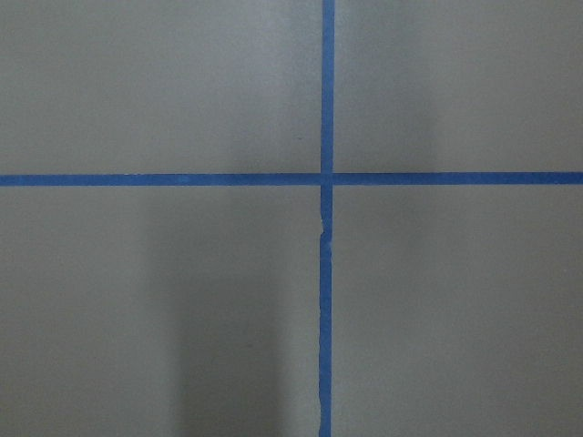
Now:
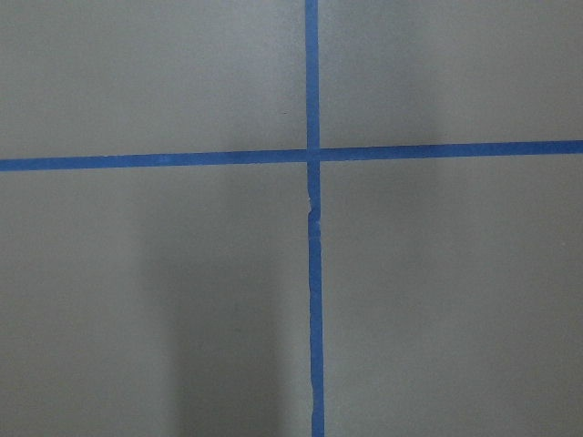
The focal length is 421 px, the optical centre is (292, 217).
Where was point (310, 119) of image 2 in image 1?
[324, 145]
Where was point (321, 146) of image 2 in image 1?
[334, 170]
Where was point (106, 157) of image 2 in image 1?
[125, 174]
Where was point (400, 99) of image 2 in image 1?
[410, 129]
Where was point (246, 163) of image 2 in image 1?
[261, 185]
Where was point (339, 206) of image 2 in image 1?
[350, 228]
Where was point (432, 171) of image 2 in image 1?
[439, 198]
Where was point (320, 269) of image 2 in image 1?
[330, 288]
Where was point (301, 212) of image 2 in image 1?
[313, 233]
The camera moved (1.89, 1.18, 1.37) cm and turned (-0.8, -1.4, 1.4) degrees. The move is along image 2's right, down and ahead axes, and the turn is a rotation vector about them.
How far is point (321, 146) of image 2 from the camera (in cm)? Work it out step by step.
In image 1: (334, 170)
Lens distortion: small
Corrected for the turn = (334, 170) rotated by (0.8, 1.4, -1.4) degrees = (343, 163)
Parallax in x = 343 - 321 = 22 px
Pixels from centre = 343 - 292 = 51 px
Depth = (focal length * move right - pixels from centre * move ahead) / parallax = (421 * 1.89 - 51 * 1.37) / 22 = (795.69 - 69.87) / 22 = 725.82 / 22 = 33.0 cm
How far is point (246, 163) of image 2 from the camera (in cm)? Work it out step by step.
In image 1: (261, 185)
Lens distortion: small
Corrected for the turn = (261, 185) rotated by (0.8, 1.4, -1.4) degrees = (270, 180)
Parallax in x = 270 - 246 = 24 px
Pixels from centre = 270 - 292 = -22 px
Depth = (focal length * move right - pixels from centre * move ahead) / parallax = (421 * 1.89 - (-22) * 1.37) / 24 = (795.69 - (-30.14)) / 24 = 825.83 / 24 = 34.4 cm
